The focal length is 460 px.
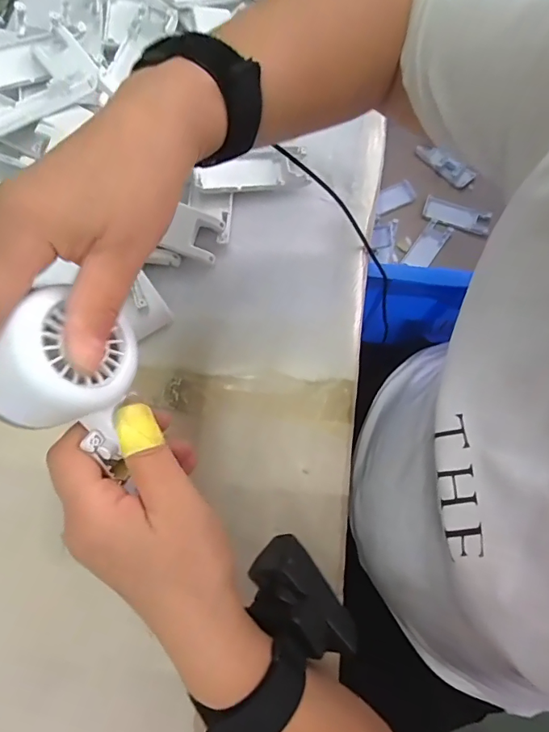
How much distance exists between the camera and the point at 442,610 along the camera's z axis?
358 millimetres

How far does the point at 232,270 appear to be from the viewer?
397 millimetres

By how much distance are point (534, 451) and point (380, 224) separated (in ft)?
1.77

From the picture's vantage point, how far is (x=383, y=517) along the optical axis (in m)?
0.41

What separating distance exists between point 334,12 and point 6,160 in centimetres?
29.9

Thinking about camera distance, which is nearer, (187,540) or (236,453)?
(187,540)

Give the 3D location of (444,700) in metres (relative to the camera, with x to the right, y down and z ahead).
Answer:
(0.156, 0.307, 0.418)

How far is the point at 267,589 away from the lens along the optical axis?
25.4 cm

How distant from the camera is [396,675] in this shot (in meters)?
0.43

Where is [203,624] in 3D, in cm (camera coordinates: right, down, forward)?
(-3.2, 11.7, 20.7)

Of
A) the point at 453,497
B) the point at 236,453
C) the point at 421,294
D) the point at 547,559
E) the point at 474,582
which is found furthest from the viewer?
the point at 421,294

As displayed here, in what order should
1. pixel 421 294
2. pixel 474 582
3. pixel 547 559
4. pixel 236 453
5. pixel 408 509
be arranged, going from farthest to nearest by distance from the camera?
pixel 421 294
pixel 408 509
pixel 236 453
pixel 474 582
pixel 547 559

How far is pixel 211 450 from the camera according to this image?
1.143ft

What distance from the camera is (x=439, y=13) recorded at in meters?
0.24

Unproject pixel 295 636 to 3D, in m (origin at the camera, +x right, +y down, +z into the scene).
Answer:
(0.011, 0.141, 0.237)

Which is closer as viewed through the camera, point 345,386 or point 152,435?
point 152,435

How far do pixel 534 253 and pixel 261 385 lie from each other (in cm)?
20.9

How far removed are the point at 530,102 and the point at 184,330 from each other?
0.27 m

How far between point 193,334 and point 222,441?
91 millimetres

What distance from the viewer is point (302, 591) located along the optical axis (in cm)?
25.2

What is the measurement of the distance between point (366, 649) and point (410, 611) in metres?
0.08

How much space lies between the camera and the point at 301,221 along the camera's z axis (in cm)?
41.1

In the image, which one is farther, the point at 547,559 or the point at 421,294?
the point at 421,294
